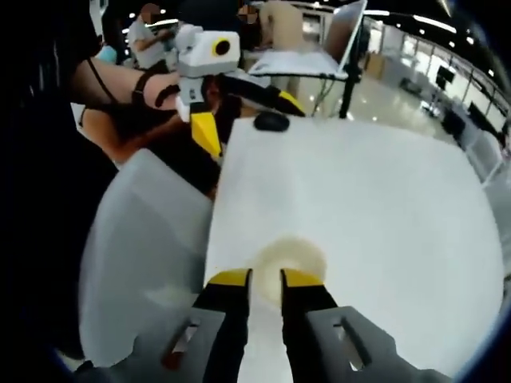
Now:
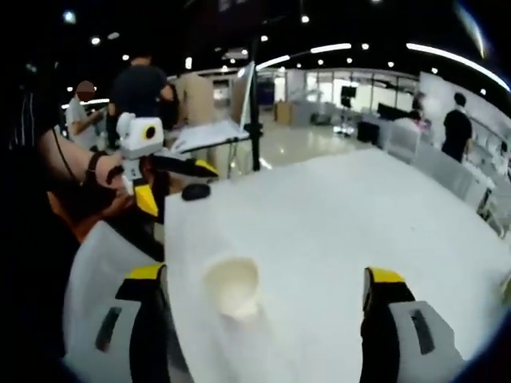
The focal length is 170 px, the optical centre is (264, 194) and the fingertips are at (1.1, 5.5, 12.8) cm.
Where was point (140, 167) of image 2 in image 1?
[203, 89]
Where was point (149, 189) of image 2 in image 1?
[212, 117]
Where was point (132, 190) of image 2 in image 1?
[188, 116]
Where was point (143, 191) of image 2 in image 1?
[202, 120]
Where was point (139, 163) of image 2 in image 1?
[202, 83]
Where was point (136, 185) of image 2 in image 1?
[193, 111]
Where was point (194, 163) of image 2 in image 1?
[277, 94]
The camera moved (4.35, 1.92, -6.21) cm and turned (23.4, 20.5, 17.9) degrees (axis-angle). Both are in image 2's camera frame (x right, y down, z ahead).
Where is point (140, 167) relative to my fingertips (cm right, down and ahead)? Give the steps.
Same point in image 1: (203, 89)
Lens distortion: too large to triangulate
Depth ≈ 23.3 cm
Right of the camera ≈ -21.3 cm
Down from the camera ≈ -4.5 cm
Offset = (right, down, depth) - fingertips = (-21.3, -4.5, 23.3) - (1.1, 5.5, 12.8) = (-22.4, -10.0, 10.5) cm
If I closed now, would that point be between the fingertips? no
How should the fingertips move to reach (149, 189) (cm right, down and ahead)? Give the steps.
Same point in image 1: (212, 117)
Lens distortion: too large to triangulate
Depth ≈ 21.0 cm
Right of the camera ≈ -17.1 cm
Down from the camera ≈ -0.7 cm
Offset = (right, down, depth) - fingertips = (-17.1, -0.7, 21.0) - (1.1, 5.5, 12.8) = (-18.2, -6.2, 8.2) cm
If I closed now, would that point be between the fingertips? no
